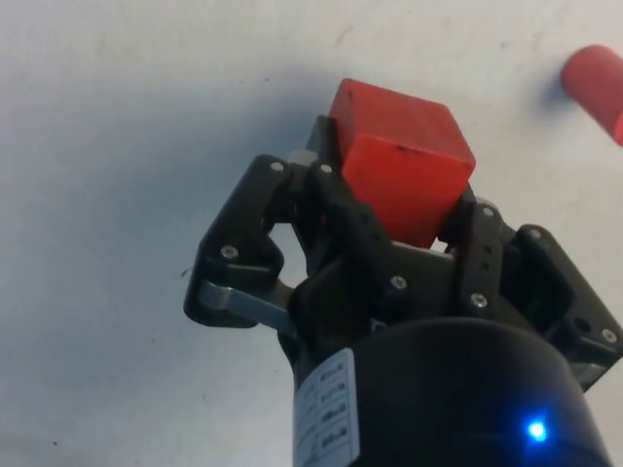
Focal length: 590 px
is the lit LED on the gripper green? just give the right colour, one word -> blue
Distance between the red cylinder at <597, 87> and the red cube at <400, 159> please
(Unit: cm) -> 15.1 centimeters
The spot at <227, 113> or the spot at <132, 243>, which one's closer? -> the spot at <227, 113>
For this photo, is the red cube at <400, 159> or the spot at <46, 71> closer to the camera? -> the red cube at <400, 159>
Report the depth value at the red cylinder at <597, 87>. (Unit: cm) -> 28.7 centimeters
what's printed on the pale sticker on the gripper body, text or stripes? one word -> text
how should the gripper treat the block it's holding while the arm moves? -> keep a steady, firm grip
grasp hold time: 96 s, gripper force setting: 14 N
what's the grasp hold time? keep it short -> 96 s
